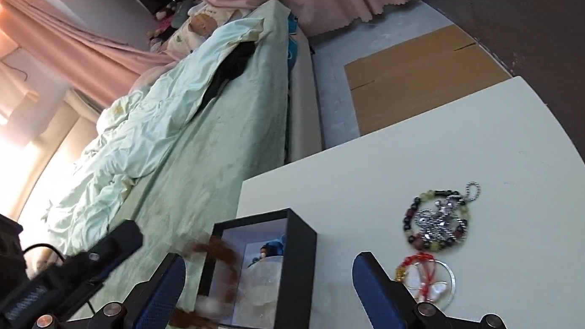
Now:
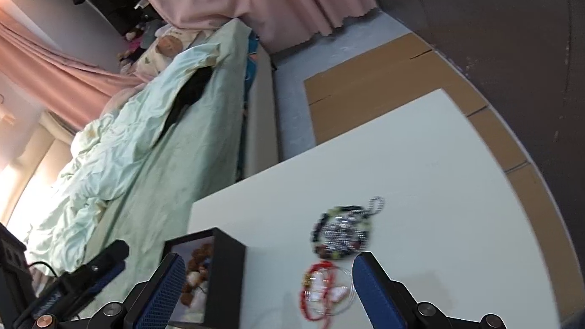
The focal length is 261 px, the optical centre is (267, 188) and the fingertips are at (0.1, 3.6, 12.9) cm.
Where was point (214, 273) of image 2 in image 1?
[287, 263]
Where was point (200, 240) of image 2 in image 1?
[266, 223]
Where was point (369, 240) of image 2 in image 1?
[469, 230]
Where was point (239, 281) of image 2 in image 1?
[310, 274]
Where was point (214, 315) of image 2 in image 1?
[287, 314]
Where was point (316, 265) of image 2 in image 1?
[410, 257]
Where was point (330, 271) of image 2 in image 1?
[428, 264]
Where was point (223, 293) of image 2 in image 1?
[296, 288]
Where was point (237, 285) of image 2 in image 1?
[309, 279]
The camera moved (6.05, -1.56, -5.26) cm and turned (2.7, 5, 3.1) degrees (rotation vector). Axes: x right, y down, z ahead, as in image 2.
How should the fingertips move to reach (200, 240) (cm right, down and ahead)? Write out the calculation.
In image 1: (266, 223)
Lens distortion: small
With the camera's turn undone = (266, 223) rotated by (-2.7, -5, -3.1) degrees = (245, 236)
Shift in x = 245 - 200 = 45 px
Pixels from centre = 245 - 267 = -22 px
Depth = (focal length × move right - pixels from centre × move ahead) / shift = (261 × 6.05 - (-22) × (-5.26)) / 45 = (1579.05 - 115.72) / 45 = 1463.33 / 45 = 32.5 cm
Right of the camera ≈ -8.6 cm
Down from the camera ≈ 6.7 cm
From the fingertips = (right, down, depth) - fingertips = (-8.6, 6.7, 32.5) - (0.1, 3.6, 12.9) = (-8.7, 3.1, 19.6) cm
Would closing now pinch that exact spot? no
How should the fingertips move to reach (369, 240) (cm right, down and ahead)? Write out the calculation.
In image 1: (469, 230)
Lens distortion: too large to triangulate
Depth by eye ≈ 23.9 cm
Right of the camera ≈ 10.1 cm
Down from the camera ≈ 5.1 cm
From the fingertips = (right, down, depth) - fingertips = (10.1, 5.1, 23.9) - (0.1, 3.6, 12.9) = (10.0, 1.5, 11.0) cm
Would closing now pinch that exact spot? no
